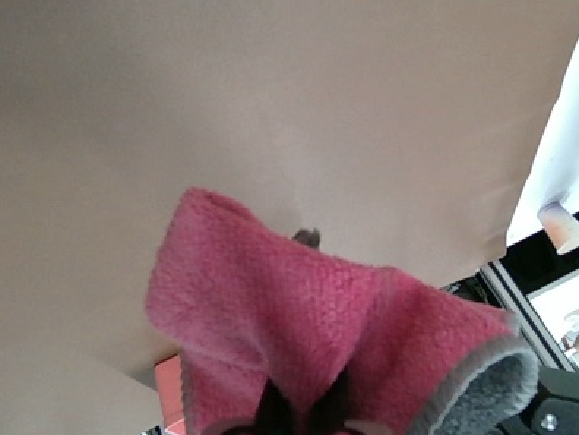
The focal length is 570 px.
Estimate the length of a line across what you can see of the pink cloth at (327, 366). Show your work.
True size ≈ 10.5 cm
Edges: (147, 293), (484, 431)
Apparent size = √((484 - 147)² + (431 - 293)²) = 364 px
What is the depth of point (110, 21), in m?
0.394
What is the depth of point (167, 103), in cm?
47.5
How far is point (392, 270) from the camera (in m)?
0.156
